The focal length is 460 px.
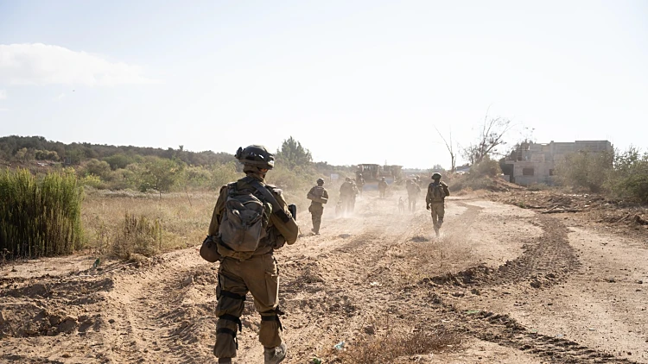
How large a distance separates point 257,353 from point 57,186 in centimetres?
710

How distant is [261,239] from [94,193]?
23.0 metres

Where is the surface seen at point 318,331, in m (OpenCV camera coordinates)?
(-0.07, 1.78, 5.40)

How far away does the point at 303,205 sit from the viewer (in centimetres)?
2511

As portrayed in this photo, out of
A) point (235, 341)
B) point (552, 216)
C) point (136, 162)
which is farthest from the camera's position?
point (136, 162)

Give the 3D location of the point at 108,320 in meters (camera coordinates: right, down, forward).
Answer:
(-2.63, 1.69, 5.56)

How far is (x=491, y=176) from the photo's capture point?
44750mm

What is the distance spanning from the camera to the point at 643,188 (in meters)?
19.5

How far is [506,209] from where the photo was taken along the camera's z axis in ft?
77.3

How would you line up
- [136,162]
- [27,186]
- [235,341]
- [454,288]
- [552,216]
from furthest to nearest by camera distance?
[136,162]
[552,216]
[27,186]
[454,288]
[235,341]

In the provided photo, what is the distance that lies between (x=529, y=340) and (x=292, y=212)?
9.75 ft

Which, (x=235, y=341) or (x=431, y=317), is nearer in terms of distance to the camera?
(x=235, y=341)

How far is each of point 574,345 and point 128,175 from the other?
1427 inches

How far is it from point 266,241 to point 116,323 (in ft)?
9.35

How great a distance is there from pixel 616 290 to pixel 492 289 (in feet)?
6.42

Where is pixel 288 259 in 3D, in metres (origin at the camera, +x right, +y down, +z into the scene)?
(-0.73, 1.57, 9.25)

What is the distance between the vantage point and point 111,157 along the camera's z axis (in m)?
48.0

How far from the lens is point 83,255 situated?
9.15 m

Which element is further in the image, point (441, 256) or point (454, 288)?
point (441, 256)

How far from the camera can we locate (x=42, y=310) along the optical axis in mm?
5637

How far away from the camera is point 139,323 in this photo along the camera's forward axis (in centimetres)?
564

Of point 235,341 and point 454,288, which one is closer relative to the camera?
point 235,341

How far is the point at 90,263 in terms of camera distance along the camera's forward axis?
8.34 meters
